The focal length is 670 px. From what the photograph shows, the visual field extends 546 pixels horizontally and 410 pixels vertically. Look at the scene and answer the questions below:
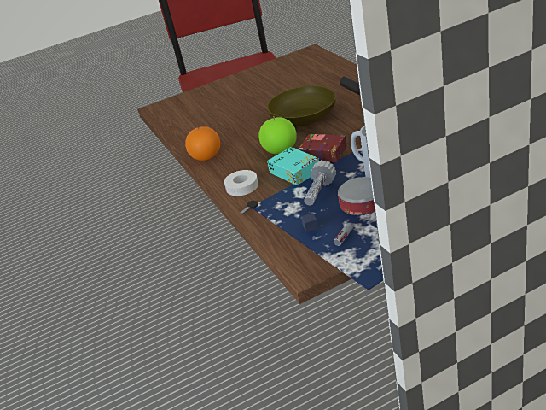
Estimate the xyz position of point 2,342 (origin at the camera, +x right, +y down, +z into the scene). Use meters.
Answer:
(-0.974, 0.494, 2.424)

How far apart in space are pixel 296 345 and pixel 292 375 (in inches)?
4.83

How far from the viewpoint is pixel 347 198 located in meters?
1.232

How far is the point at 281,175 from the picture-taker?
139.7cm

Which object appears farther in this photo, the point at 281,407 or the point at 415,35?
the point at 281,407

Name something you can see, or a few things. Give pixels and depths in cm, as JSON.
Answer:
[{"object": "block", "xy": [310, 222], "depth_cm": 121.7}, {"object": "battery", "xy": [343, 234], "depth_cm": 118.1}, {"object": "bolt", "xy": [321, 178], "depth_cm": 131.3}]

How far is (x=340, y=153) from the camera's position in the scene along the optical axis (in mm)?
1429

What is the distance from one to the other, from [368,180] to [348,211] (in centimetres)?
7.5

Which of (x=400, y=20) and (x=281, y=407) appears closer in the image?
(x=400, y=20)

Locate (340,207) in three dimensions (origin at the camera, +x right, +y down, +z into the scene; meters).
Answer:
(0.127, 0.004, 1.262)

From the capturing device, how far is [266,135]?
1.451 metres

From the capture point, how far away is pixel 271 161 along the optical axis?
55.38 inches

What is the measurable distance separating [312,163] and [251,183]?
0.433 ft

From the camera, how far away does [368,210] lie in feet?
4.035

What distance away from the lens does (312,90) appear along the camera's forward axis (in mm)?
1657

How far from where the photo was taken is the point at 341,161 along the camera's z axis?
4.641 feet

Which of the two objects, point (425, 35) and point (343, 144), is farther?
point (343, 144)

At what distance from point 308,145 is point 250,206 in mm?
208
